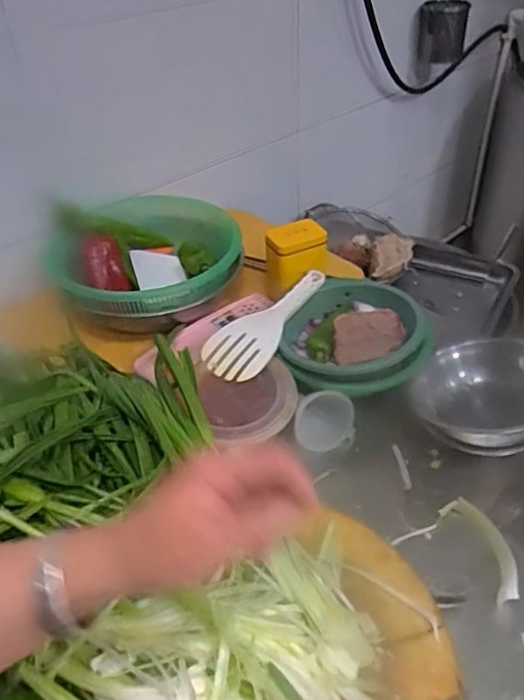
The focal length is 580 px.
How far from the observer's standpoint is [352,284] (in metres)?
0.913

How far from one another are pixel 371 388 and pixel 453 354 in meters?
0.142

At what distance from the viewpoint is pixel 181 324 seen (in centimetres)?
89.6

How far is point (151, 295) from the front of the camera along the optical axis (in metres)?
0.841

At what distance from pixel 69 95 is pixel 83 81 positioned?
0.121 ft

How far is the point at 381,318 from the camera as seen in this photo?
0.776 metres

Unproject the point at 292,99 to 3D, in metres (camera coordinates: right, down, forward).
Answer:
(0.069, -0.572, 1.303)

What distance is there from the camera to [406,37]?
1390 mm

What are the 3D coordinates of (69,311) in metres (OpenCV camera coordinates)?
(-0.292, -0.059, 0.883)

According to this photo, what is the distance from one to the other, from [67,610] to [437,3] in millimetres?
1505

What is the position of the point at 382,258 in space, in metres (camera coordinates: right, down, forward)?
(0.260, -0.197, 1.241)

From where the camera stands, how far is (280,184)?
1.414 m

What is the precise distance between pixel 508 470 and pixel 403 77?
112.7 cm

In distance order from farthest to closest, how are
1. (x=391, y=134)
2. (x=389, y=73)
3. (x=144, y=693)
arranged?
(x=391, y=134), (x=389, y=73), (x=144, y=693)

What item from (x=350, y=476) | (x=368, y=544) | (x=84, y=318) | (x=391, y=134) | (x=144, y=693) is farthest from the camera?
(x=391, y=134)

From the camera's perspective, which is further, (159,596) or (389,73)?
(389,73)

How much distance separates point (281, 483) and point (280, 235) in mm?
634

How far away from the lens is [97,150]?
1307 millimetres

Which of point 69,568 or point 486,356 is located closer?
point 69,568

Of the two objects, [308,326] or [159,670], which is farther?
[308,326]

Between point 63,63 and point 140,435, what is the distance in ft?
2.378

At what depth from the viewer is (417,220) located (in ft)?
6.227

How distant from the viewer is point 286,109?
4.310 ft
